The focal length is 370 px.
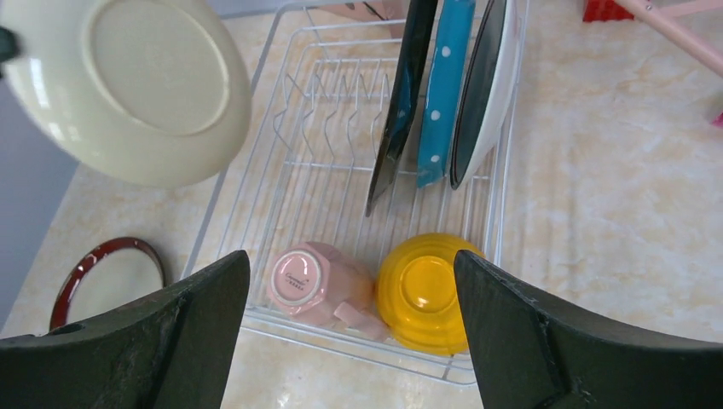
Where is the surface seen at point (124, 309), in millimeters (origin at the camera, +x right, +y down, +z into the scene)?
(-57, 25, 87)

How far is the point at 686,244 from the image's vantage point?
14.02 inches

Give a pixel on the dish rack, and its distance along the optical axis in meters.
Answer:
(315, 162), 0.521 meters

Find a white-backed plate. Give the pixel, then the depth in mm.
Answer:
(486,85), 275 mm

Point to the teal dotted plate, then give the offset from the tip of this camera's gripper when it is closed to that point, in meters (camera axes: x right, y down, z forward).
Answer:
(439,94), offset (0.065, -0.109, 0.139)

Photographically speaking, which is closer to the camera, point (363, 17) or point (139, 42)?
point (139, 42)

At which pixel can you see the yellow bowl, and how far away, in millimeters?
(422,294), 344 millimeters

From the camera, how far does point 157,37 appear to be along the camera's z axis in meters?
0.239

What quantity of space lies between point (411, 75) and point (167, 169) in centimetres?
17.7

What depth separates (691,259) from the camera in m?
0.351

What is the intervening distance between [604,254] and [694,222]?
8.8 centimetres

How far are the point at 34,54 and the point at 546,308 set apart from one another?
259 mm

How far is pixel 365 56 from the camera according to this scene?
562mm

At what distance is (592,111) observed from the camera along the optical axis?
16.90 inches

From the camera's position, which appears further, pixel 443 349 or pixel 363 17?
pixel 363 17

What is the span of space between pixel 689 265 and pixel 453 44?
311 millimetres

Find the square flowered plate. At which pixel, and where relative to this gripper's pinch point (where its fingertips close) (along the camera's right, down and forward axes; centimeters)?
(401, 102), offset (3.0, -9.0, 9.6)

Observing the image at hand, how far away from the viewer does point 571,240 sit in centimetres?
38.7

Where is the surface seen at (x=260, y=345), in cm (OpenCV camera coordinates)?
(-12.4, 17.0, 45.0)

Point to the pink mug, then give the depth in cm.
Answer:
[311, 281], 31.3 cm

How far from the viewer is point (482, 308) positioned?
116 mm

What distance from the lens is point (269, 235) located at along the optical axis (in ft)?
1.643
